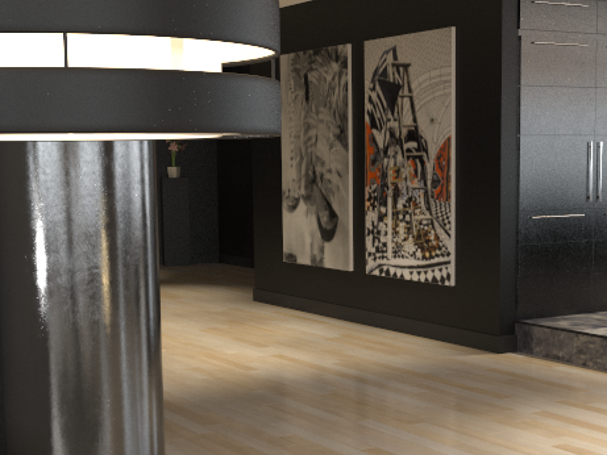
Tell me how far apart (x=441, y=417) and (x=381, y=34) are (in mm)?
4030

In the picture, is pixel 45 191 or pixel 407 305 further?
pixel 407 305

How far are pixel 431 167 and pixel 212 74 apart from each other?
7.53 m

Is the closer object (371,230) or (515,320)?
(515,320)

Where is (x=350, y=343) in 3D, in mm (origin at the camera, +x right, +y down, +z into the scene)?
(356, 874, 8660)

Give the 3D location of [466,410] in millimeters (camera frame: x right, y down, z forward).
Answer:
(896, 1007, 6295)

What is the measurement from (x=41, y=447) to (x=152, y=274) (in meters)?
0.69

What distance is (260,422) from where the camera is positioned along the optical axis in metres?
6.09

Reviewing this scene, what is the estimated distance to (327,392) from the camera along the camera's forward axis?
22.5 feet

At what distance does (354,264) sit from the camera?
32.0 ft

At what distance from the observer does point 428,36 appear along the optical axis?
8.67 meters

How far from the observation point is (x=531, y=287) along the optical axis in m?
8.22

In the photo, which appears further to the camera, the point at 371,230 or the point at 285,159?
the point at 285,159

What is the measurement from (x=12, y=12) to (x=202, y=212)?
14.4m

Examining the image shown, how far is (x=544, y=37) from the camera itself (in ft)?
26.8

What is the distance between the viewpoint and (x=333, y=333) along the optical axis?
9.19 m

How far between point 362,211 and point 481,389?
302 cm

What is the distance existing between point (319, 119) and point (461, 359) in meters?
3.01

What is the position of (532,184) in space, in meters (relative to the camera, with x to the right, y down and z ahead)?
(1.61, -0.30, 8.18)

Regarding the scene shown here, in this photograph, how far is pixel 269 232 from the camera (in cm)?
1105

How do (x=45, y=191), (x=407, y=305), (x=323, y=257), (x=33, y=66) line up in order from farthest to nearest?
1. (x=323, y=257)
2. (x=407, y=305)
3. (x=45, y=191)
4. (x=33, y=66)

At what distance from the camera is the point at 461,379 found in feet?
23.6

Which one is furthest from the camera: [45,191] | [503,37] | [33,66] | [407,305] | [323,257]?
[323,257]
